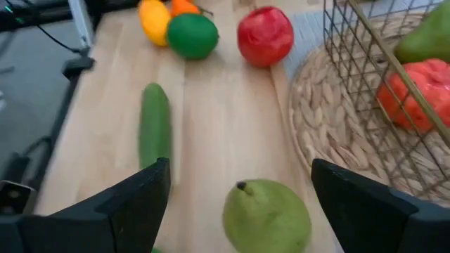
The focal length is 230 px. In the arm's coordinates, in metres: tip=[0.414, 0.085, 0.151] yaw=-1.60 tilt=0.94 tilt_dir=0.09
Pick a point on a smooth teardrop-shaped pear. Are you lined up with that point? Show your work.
Smooth teardrop-shaped pear: at (267, 217)
Spot straight below the gripper: (252, 205)
Error right in the image ≈ 0.010 m
Error up in the image ≈ -0.007 m
Image right, in the arm's axes = (cos(yaw), sin(yaw)) = (cos(-1.60), sin(-1.60)) = (-0.029, -1.000)
Image up, in the arm's axes = (-sin(yaw), cos(yaw)) = (1.000, -0.029)
Move = error right · image right + error up · image up = 0.010 · (-0.029, -1.000) + (-0.007) · (1.000, -0.029) = (-0.007, -0.010) m
Target = tip + move = (0.414, 0.085) + (-0.007, -0.010) = (0.407, 0.075) m
Distance to move = √((-0.007)² + (-0.010)²) = 0.012 m
Lined up (within 0.02 m)? 0.012 < 0.02, so yes
